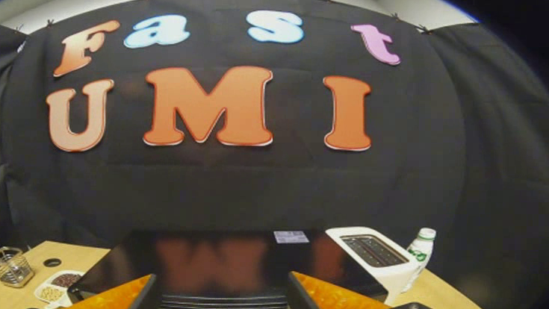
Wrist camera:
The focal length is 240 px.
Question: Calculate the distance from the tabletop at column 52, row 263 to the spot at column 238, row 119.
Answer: Around 716mm.

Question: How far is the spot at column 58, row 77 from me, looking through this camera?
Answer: That's 582mm.

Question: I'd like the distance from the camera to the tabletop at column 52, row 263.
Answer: It's roughly 382mm from the lens.

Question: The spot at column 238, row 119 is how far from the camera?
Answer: 683mm.

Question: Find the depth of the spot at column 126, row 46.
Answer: I'd say 621mm.

